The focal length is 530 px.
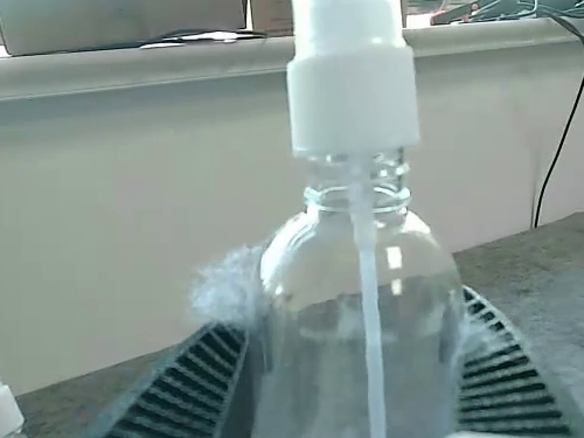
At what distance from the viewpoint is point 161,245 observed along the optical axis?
480 mm

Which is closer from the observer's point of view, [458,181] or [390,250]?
[390,250]

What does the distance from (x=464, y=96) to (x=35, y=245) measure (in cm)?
47.3

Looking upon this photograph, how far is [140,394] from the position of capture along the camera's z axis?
9.3cm

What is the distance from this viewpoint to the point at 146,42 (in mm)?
408

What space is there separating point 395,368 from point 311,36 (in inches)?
2.40

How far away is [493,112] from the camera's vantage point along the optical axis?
2.074ft

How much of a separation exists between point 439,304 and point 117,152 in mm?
400

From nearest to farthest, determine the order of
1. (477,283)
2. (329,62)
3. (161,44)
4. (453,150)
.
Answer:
(329,62), (161,44), (477,283), (453,150)

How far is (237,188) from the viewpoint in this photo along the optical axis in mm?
505

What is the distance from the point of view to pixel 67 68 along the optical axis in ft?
1.277

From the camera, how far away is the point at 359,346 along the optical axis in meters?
0.098

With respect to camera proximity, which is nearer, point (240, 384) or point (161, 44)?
point (240, 384)

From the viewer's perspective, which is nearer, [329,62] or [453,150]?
[329,62]

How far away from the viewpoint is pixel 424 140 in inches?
23.40

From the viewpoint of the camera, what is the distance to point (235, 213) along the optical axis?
1.664 ft

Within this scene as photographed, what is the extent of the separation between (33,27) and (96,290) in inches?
8.42

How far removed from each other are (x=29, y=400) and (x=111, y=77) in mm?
270

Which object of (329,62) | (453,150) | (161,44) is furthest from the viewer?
(453,150)

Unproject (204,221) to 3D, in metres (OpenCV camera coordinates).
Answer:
(-0.082, 0.002, 0.495)

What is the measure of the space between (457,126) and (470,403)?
0.562 m

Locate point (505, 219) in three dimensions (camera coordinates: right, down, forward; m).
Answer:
(0.272, 0.000, 0.668)

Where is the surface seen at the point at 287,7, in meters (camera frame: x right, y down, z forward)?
(-0.004, -0.207, 0.519)
